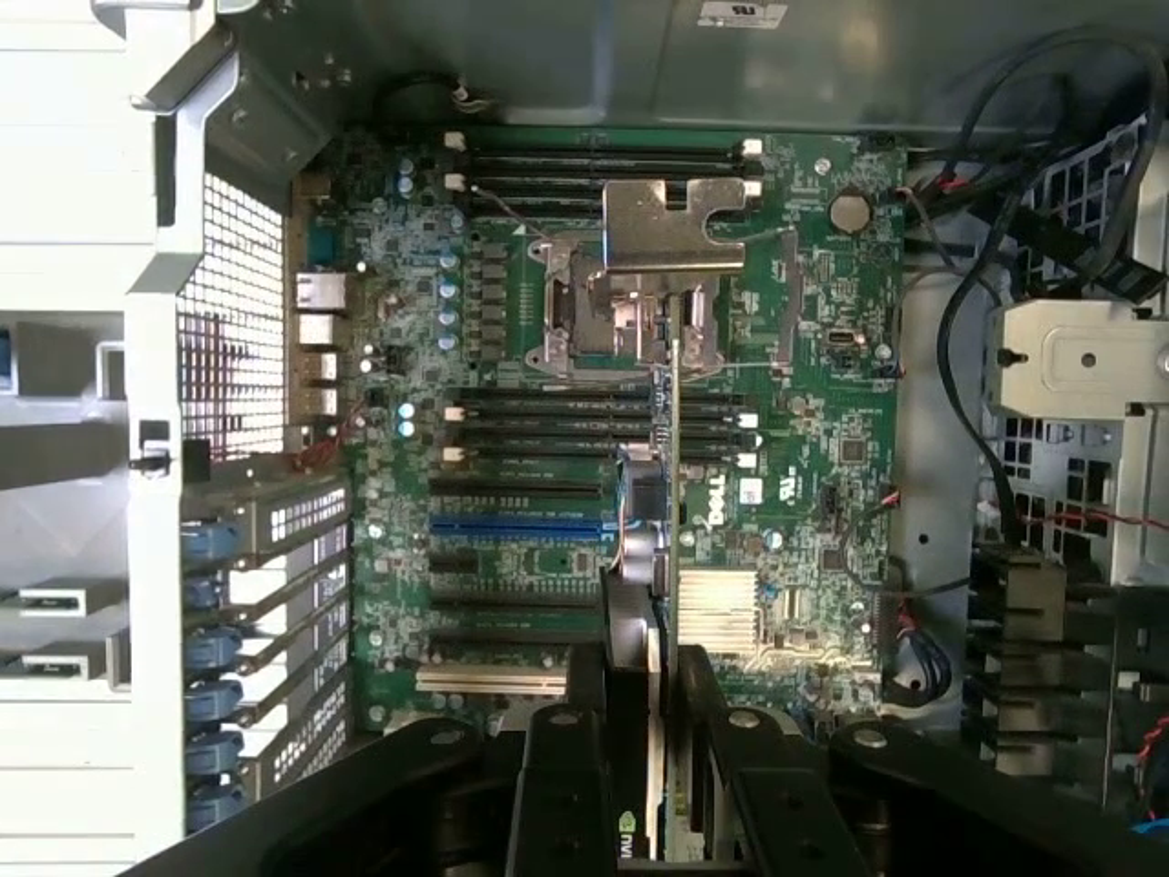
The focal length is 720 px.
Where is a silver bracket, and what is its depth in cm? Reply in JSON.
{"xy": [1065, 360], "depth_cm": 28.7}
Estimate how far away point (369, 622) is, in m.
0.386
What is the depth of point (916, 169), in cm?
37.2
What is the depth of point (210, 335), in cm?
26.7
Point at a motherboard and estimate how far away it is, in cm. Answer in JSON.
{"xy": [508, 360], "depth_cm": 37.3}
